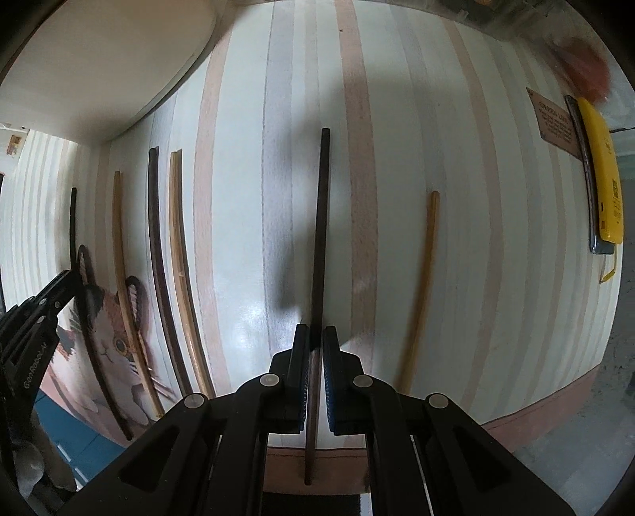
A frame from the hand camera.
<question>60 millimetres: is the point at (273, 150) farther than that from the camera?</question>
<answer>Yes.</answer>
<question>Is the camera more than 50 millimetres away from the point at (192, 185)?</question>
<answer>Yes.</answer>
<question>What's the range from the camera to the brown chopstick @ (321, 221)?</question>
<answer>About 107 millimetres from the camera.</answer>
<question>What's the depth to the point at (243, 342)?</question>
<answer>116 millimetres from the camera.</answer>
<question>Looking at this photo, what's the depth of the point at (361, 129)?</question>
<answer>It's about 100 millimetres away.</answer>
